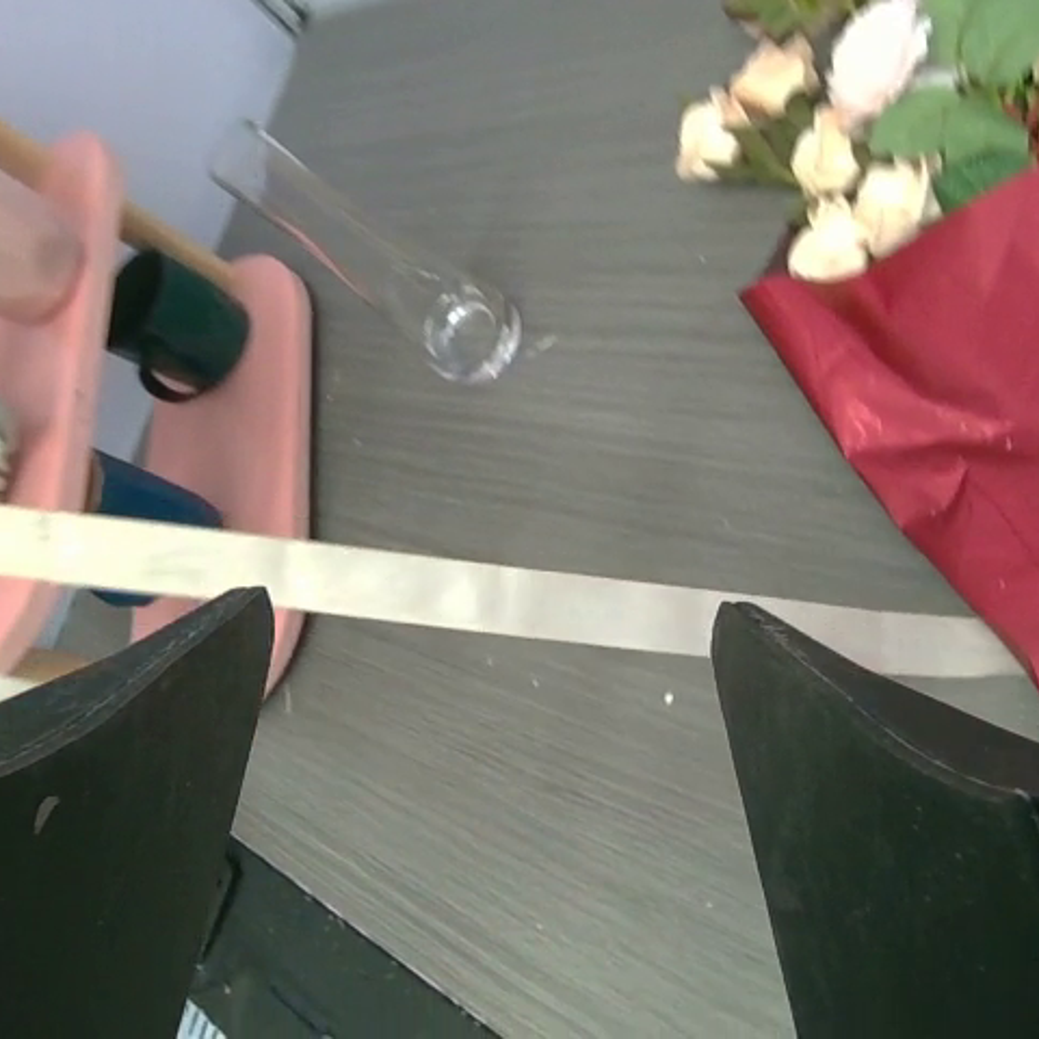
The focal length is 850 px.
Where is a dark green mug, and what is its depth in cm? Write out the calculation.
Location: (176, 323)
Endpoints: (139, 372), (204, 280)
Apparent span = sqrt((204 - 139)^2 + (372 - 280)^2) = 113 px
Physical span ≈ 8.8 cm
Distance from the camera = focal length * physical span / apparent span = 850 * 8.8 / 113 = 66.2 cm
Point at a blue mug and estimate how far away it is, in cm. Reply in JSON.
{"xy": [126, 492], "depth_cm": 55.2}
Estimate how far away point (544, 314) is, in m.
0.55
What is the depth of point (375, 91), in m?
0.74
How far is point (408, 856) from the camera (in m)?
0.49
